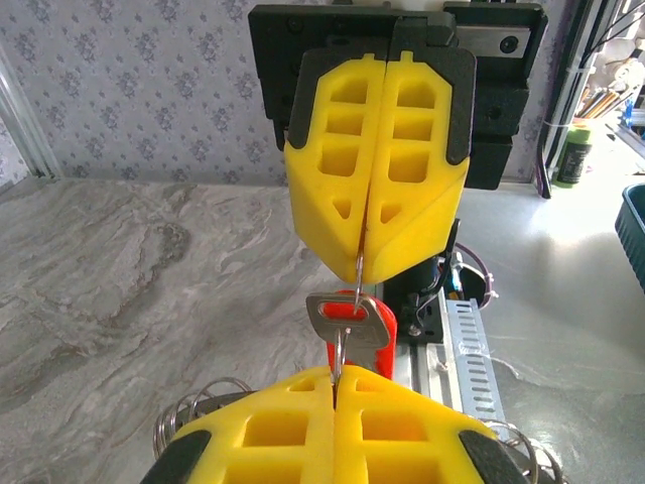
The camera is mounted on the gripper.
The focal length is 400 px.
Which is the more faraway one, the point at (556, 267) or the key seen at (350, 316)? I think the point at (556, 267).
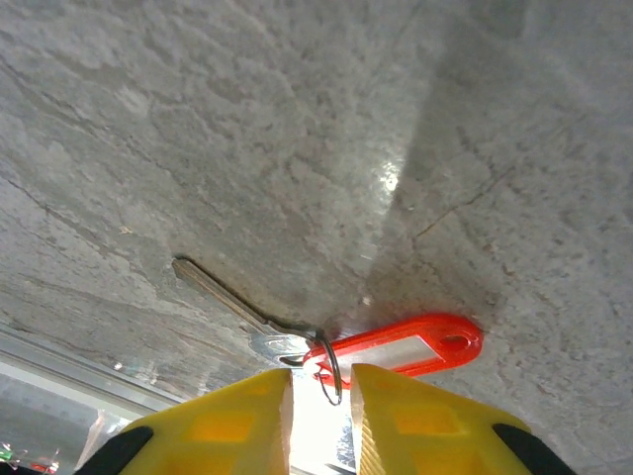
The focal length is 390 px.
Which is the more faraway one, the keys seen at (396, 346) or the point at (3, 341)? I think the point at (3, 341).
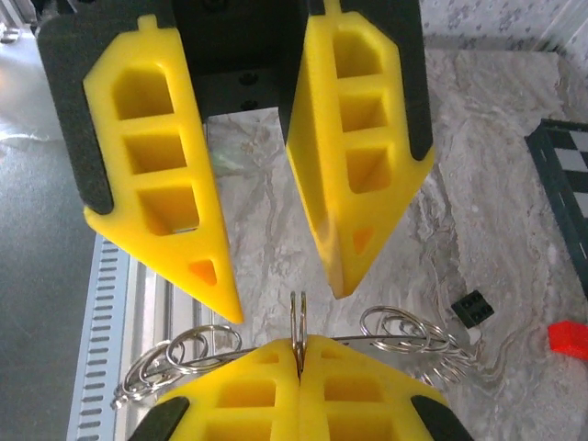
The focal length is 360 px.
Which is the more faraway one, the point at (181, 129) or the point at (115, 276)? I think the point at (115, 276).
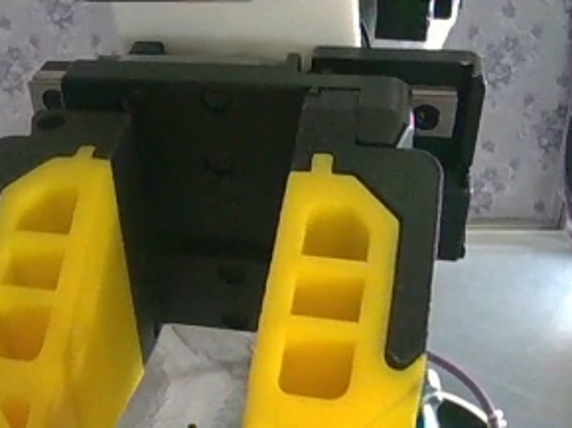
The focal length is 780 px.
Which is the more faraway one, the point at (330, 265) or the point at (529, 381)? I think the point at (529, 381).
